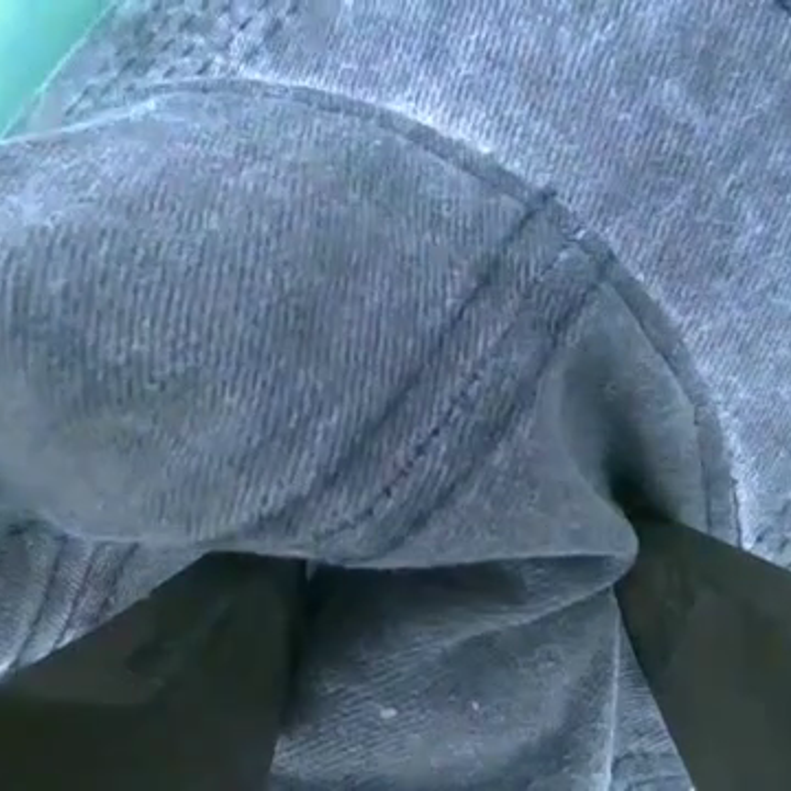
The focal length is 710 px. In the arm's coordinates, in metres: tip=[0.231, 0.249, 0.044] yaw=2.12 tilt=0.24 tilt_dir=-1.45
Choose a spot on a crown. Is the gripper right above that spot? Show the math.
Crown: pixel (442, 548)
Going straight down, the gripper lands at: (449, 527)
Offset right in the picture ≈ 0.002 m
Offset up in the picture ≈ 0.007 m, after correcting for the viewing angle (in raw pixels, the point is below the landing spot)
Picture right, in the arm's axes = (cos(yaw), sin(yaw)) = (cos(2.12), sin(2.12)) = (-0.522, 0.853)
Picture up, in the arm's axes = (-sin(yaw), cos(yaw)) = (-0.853, -0.522)
Move = offset right × picture right + offset up × picture up = 0.002 × (-0.522, 0.853) + 0.007 × (-0.853, -0.522) = (-0.007, -0.002) m
Target = tip + move = (0.231, 0.249) + (-0.007, -0.002) = (0.224, 0.247) m
Length of the move = √((-0.007)² + (-0.002)²) = 0.007 m
Lined up (within 0.02 m)? 0.007 < 0.02, so yes
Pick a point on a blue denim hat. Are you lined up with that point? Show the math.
Blue denim hat: pixel (332, 330)
Going straight down, the gripper lands at: (449, 527)
Offset right in the picture ≈ -0.010 m
Offset up in the picture ≈ 0.034 m
Picture right, in the arm's axes = (cos(yaw), sin(yaw)) = (cos(2.12), sin(2.12)) = (-0.522, 0.853)
Picture up, in the arm's axes = (-sin(yaw), cos(yaw)) = (-0.853, -0.522)
Move = offset right × picture right + offset up × picture up = -0.010 × (-0.522, 0.853) + 0.034 × (-0.853, -0.522) = (-0.024, -0.026) m
Target = tip + move = (0.231, 0.249) + (-0.024, -0.026) = (0.207, 0.223) m
Length of the move = √((-0.024)² + (-0.026)²) = 0.035 m
Lined up (within 0.02 m)? 0.035 ≥ 0.02, so no
